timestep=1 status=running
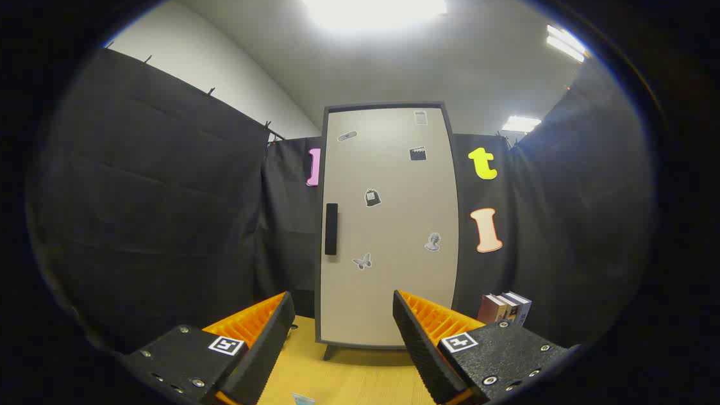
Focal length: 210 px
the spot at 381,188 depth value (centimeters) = 51
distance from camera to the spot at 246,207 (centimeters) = 114
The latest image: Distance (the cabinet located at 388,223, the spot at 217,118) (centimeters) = 126
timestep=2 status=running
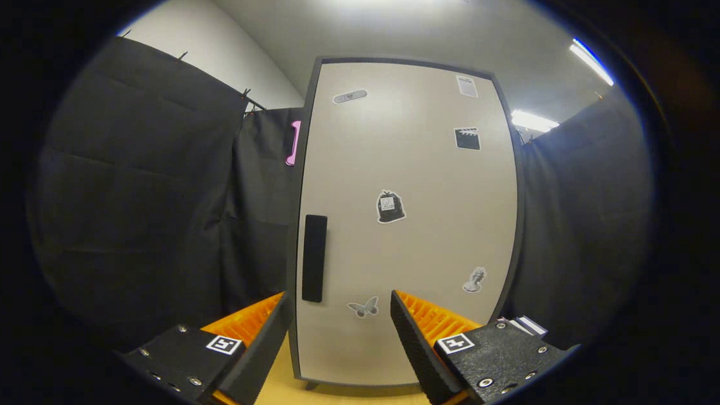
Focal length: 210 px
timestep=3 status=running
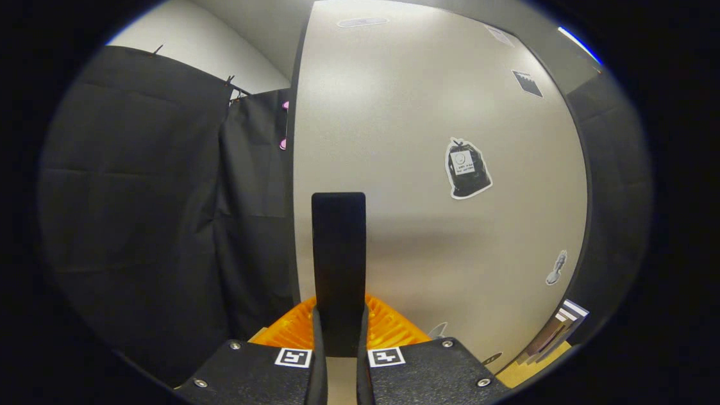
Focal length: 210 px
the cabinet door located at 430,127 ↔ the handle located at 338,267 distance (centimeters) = 14
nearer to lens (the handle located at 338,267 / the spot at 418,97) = handle located at 338,267
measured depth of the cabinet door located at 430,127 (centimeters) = 16
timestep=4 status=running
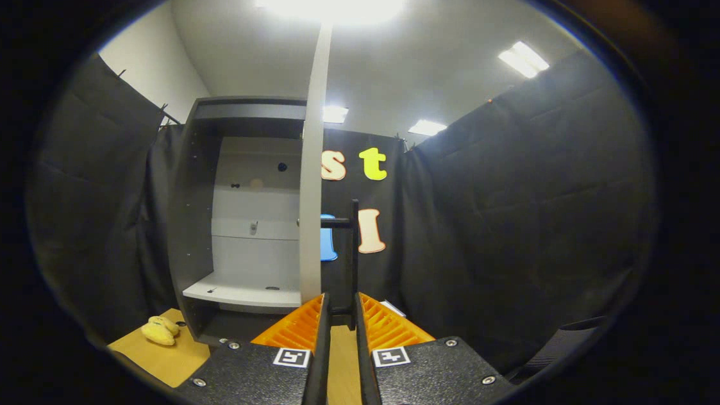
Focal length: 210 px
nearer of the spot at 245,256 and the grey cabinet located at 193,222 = grey cabinet located at 193,222
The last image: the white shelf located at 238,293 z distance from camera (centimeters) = 44
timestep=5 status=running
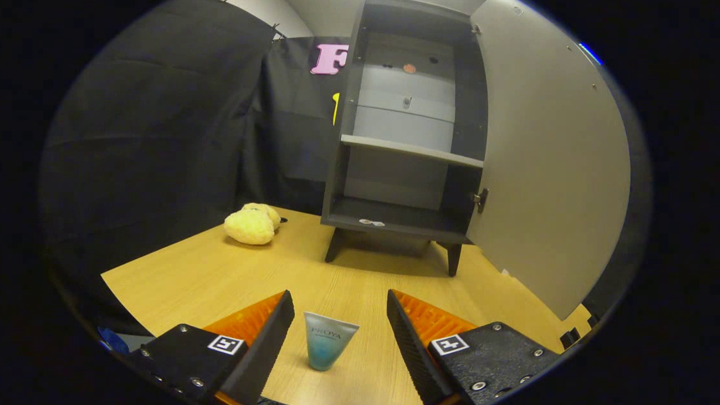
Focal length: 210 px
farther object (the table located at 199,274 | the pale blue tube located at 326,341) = table
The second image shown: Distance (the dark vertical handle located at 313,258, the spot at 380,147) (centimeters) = 20
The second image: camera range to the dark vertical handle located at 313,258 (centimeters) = 27
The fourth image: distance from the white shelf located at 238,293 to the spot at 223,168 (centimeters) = 53
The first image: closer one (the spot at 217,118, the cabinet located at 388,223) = cabinet located at 388,223
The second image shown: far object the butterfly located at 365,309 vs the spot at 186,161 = spot at 186,161
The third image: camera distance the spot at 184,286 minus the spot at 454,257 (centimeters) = 37
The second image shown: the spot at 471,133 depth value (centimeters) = 28
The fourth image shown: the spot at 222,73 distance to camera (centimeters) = 161
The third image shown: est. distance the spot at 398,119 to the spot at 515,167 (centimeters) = 12
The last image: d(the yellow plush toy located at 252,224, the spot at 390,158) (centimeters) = 46
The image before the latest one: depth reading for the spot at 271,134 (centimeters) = 70
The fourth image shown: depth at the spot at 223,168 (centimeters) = 67
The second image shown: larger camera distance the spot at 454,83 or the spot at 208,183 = spot at 208,183
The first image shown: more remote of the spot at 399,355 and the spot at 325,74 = spot at 325,74
